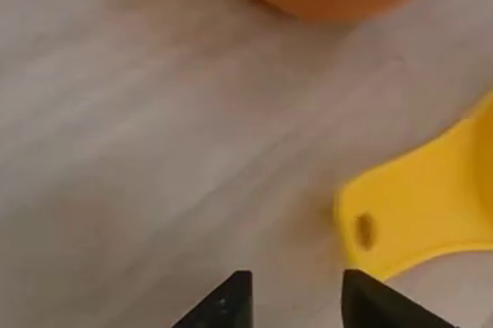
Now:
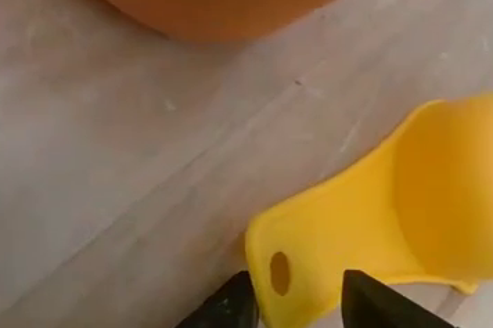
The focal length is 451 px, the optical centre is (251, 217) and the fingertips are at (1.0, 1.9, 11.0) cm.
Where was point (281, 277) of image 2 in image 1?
[366, 235]
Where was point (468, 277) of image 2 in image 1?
out of view
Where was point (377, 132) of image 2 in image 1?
[466, 105]
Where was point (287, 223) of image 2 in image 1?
[372, 189]
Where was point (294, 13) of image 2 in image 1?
out of view
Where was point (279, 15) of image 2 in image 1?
out of view
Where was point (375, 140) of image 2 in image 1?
[460, 114]
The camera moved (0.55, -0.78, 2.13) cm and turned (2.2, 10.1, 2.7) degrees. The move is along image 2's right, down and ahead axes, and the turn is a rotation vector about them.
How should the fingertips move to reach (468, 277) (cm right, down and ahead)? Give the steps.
Match in image 1: out of view, so can't triangulate
Estimated depth ≈ 14.3 cm
Right of the camera = (x − centre x) × depth / focal length = (468 − 251) × 14.3 / 451 = 6.9 cm
Down from the camera = (y − centre y) × depth / focal length = (277 − 217) × 14.3 / 451 = 1.9 cm
From the fingertips = (right, down, depth) − fingertips = (6.9, 1.9, 14.3) − (1.0, 1.9, 11.0) = (5.9, 0.0, 3.3) cm
Is that point where the fingertips would close? no
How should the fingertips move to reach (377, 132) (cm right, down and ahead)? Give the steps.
Match in image 1: (466, 105)
Lens distortion: small
With the camera's turn undone = (466, 105) rotated by (-2.2, -10.1, -2.7) degrees = (369, 122)
Shift in y = 122 − 132 = -10 px
Pixels from centre = 122 − 217 = -95 px
Depth = (focal length × move down − pixels from centre × move ahead) / shift = (451 × (-0.78) − (-95) × 2.13) / (-10) = (-351.78 − (-202.35)) / (-10) = -149.43 / (-10) = 14.9 cm
Right of the camera = (x − centre x) × depth / focal length = (377 − 251) × 14.9 / 451 = 4.2 cm
Down from the camera = (y − centre y) × depth / focal length = (132 − 217) × 14.9 / 451 = -2.8 cm
From the fingertips = (right, down, depth) − fingertips = (4.2, -2.8, 14.9) − (1.0, 1.9, 11.0) = (3.2, -4.7, 3.9) cm
Is that point where the fingertips would close? no
